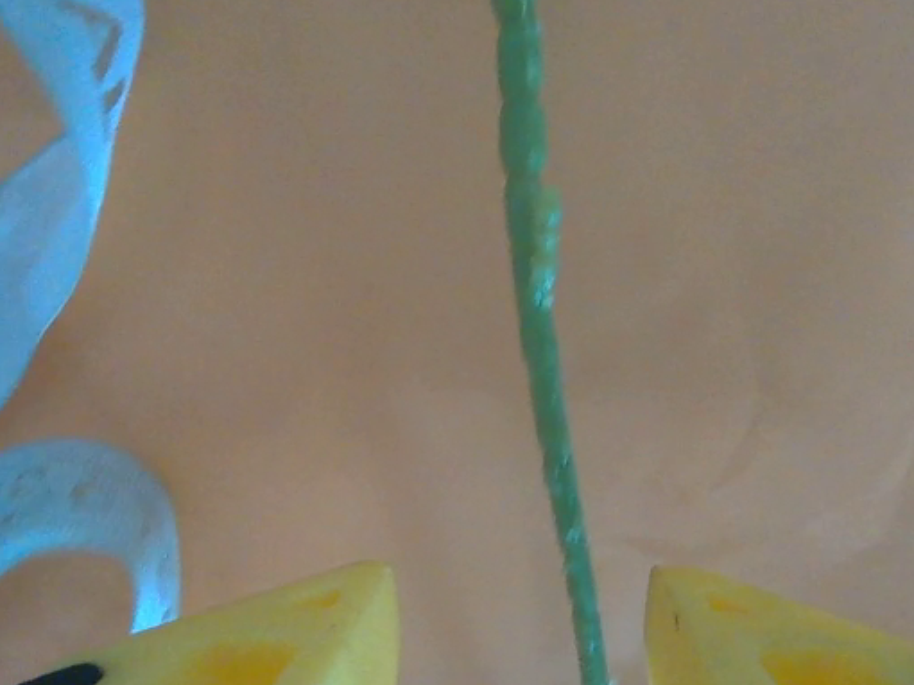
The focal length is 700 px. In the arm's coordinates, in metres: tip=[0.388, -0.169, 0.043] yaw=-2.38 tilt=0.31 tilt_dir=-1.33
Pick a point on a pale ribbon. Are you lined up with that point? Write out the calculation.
Pale ribbon: at (36, 260)
Spot straight below the gripper: (499, 511)
Gap right in the picture ~ -0.070 m
Gap up in the picture ~ 0.044 m
Picture right, in the arm's axes = (cos(yaw), sin(yaw)) = (cos(-2.38), sin(-2.38)) = (-0.724, -0.690)
Picture up, in the arm's axes = (-sin(yaw), cos(yaw)) = (0.690, -0.724)
Move = gap right * picture right + gap up * picture up = -0.070 * (-0.724, -0.690) + 0.044 * (0.690, -0.724) = (0.081, 0.016) m
New position = tip + move = (0.388, -0.169) + (0.081, 0.016) = (0.469, -0.153) m
Distance to move = sqrt(0.081**2 + 0.016**2) = 0.083 m
Lined up (within 0.02 m)? 0.083 >= 0.02, so no
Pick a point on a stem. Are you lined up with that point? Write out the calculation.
Stem: at (547, 368)
Spot straight below the gripper: (499, 511)
Gap right in the picture ~ 0.008 m
Gap up in the picture ~ 0.026 m
Picture right, in the arm's axes = (cos(yaw), sin(yaw)) = (cos(-2.38), sin(-2.38)) = (-0.724, -0.690)
Picture up, in the arm's axes = (-sin(yaw), cos(yaw)) = (0.690, -0.724)
Move = gap right * picture right + gap up * picture up = 0.008 * (-0.724, -0.690) + 0.026 * (0.690, -0.724) = (0.012, -0.024) m
New position = tip + move = (0.388, -0.169) + (0.012, -0.024) = (0.400, -0.193) m
Distance to move = sqrt(0.012**2 + (-0.024)**2) = 0.027 m
Lined up (within 0.02 m)? 0.027 >= 0.02, so no
